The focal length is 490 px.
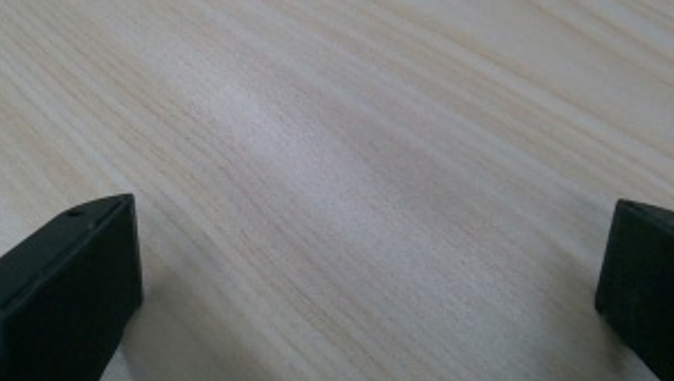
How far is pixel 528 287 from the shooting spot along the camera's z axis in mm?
102

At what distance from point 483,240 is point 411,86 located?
0.138ft

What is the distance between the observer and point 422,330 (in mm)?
97

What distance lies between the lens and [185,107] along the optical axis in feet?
0.39

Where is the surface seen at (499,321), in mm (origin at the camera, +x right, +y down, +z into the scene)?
(32, 26, 98)

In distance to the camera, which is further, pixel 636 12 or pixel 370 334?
pixel 636 12

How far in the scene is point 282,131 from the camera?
0.12 meters

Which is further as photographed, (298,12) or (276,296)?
(298,12)

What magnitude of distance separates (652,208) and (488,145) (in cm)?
4.2

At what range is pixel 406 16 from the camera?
13.3 centimetres

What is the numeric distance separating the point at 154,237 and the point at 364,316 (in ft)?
0.15

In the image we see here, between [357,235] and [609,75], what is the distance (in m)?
0.08

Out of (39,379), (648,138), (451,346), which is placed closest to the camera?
(39,379)

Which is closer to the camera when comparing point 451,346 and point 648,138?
point 451,346

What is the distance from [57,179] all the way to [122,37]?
4.3 cm

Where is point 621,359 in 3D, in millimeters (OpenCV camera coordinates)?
(54, 32, 96)

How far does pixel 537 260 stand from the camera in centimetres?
10.4

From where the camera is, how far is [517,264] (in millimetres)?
104

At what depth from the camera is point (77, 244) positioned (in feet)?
0.21

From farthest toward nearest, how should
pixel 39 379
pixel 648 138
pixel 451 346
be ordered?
1. pixel 648 138
2. pixel 451 346
3. pixel 39 379

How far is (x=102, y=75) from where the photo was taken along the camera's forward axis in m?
0.12

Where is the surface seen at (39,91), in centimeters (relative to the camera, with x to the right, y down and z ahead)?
(-7.5, -2.5, 11.9)

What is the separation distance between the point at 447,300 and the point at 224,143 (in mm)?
61
